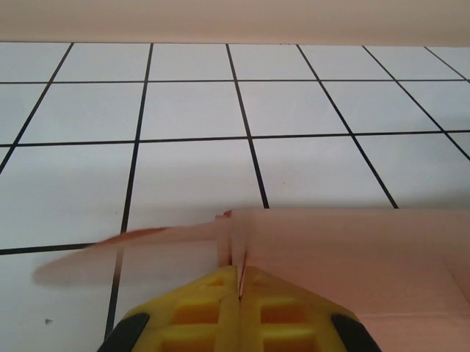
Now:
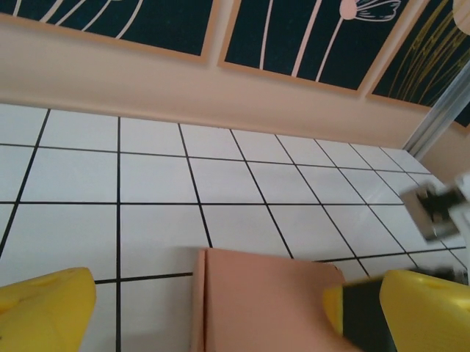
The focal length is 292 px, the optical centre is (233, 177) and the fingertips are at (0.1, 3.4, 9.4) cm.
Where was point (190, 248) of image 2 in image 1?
[231, 197]
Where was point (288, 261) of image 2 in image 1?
[388, 214]
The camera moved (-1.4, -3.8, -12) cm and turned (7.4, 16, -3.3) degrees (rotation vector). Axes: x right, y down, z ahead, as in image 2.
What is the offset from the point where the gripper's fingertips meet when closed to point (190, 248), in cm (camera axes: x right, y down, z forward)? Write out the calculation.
Match in image 1: (231, 197)
Lens distortion: small
Corrected for the turn = (231, 197) rotated by (-7.4, -16, 3.3) degrees = (144, 235)
Parallax in x = 144 − 190 = -46 px
Pixels from centre = 144 − 233 = -89 px
Depth = (focal length × move right − pixels from centre × move ahead) / parallax = (292 × (-1.4) − (-89) × (-12)) / (-46) = (-408.8 − 1068) / (-46) = -1476.8 / (-46) = 32.1 cm
Right of the camera = (x − centre x) × depth / focal length = (190 − 233) × 32.1 / 292 = -4.7 cm
Down from the camera = (y − centre y) × depth / focal length = (248 − 177) × 32.1 / 292 = 7.8 cm
From the fingertips = (right, down, depth) − fingertips = (-4.7, 7.8, 32.1) − (0.1, 3.4, 9.4) = (-4.8, 4.4, 22.7) cm
Between the fingers? no
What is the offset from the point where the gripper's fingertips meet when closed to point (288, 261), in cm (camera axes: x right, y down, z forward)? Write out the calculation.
Match in image 1: (388, 214)
Lens distortion: small
Corrected for the turn = (388, 214) rotated by (-7.4, -16, 3.3) degrees = (294, 254)
Parallax in y = 254 − 261 = -7 px, too small to triangulate
Depth ≈ 29.4 cm
Right of the camera = (x − centre x) × depth / focal length = (288 − 233) × 29.4 / 292 = 5.5 cm
Down from the camera = (y − centre y) × depth / focal length = (261 − 177) × 29.4 / 292 = 8.5 cm
From the fingertips = (right, down, depth) − fingertips = (5.5, 8.5, 29.4) − (0.1, 3.4, 9.4) = (5.4, 5.1, 20.0) cm
Between the fingers? no
